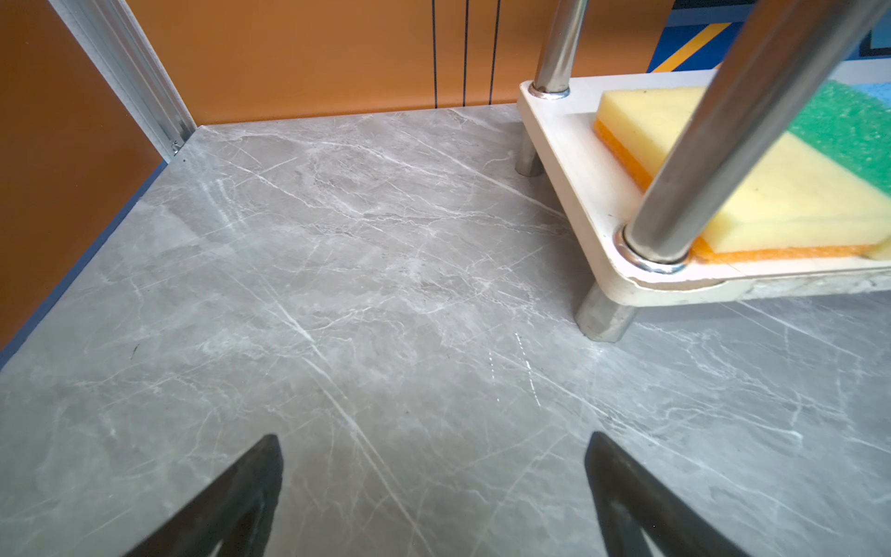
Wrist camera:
the yellow sponge at (799, 204) forward offset from the gripper tips along the gripper's pointing direction - 53 millimetres
Image up/down needed from the gripper's centerline for the yellow sponge at (799, 204) - up
the yellow sponge at (799, 204) left-right relation to gripper - right
